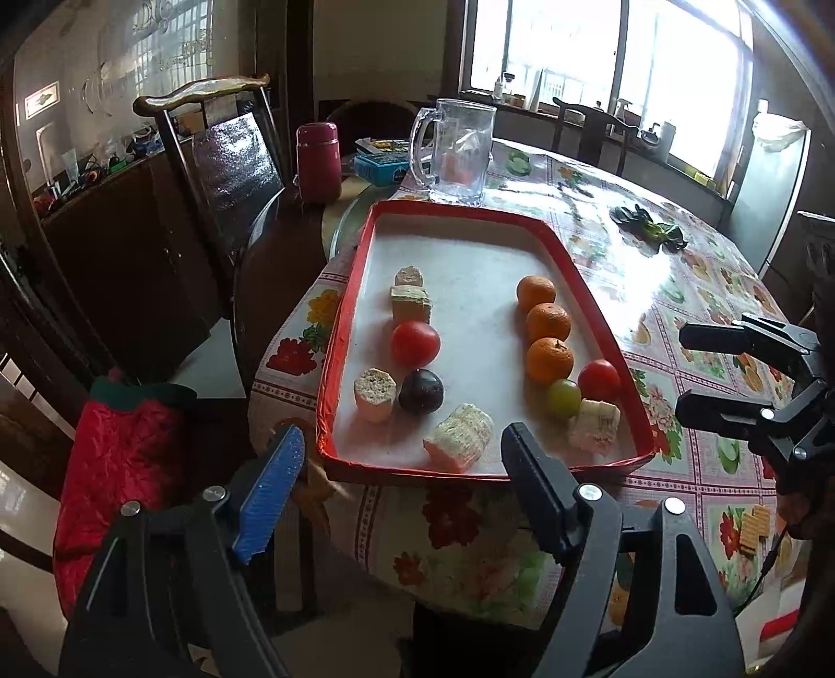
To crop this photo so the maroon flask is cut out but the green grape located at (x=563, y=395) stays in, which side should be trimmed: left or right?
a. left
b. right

a.

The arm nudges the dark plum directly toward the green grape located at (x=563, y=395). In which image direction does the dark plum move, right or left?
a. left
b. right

b.

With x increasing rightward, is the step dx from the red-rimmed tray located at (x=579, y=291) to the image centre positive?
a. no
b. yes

a.

